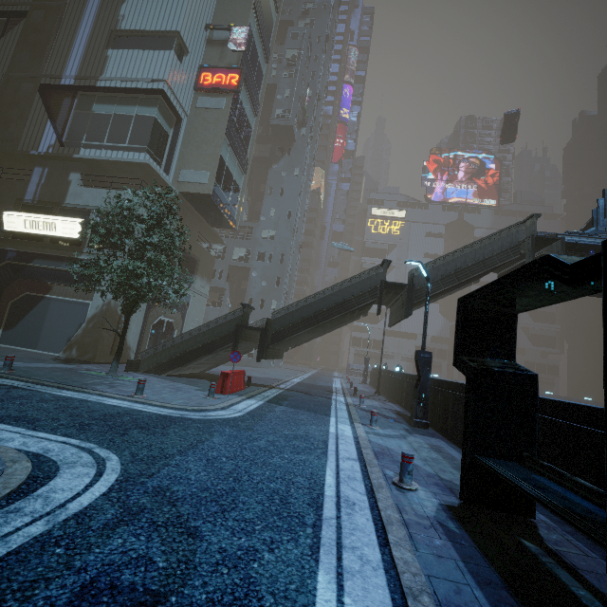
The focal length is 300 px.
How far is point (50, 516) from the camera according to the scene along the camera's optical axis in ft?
10.8

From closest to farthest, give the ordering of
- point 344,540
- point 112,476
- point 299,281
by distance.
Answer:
point 344,540, point 112,476, point 299,281

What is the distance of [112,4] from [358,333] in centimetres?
7016

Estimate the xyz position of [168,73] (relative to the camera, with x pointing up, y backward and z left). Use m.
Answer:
(14.86, -19.61, 8.73)

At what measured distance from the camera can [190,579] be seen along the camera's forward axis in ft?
8.95

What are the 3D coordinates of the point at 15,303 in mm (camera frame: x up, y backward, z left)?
(28, -17781, 16864)

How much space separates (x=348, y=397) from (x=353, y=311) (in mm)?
6003

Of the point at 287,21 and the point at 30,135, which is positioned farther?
the point at 287,21

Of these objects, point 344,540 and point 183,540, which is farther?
point 344,540

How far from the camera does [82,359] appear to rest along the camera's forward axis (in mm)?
16641

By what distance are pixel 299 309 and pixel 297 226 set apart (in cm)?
2846

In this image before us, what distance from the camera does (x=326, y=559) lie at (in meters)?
3.29

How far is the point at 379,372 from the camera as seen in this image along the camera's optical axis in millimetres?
23422

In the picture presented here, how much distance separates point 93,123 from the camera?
2016 centimetres

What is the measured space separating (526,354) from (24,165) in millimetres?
93431

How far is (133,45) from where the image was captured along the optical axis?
67.7 ft

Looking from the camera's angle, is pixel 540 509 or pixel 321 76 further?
pixel 321 76

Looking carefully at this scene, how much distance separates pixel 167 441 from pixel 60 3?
3222 centimetres

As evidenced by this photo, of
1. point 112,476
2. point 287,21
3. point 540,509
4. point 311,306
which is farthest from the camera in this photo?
point 287,21

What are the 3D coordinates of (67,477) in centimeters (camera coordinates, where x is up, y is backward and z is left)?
(-238, -415, 322)

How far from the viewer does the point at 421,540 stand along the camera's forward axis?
13.0 feet

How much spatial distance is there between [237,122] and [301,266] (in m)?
42.2

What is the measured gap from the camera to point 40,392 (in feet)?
28.0
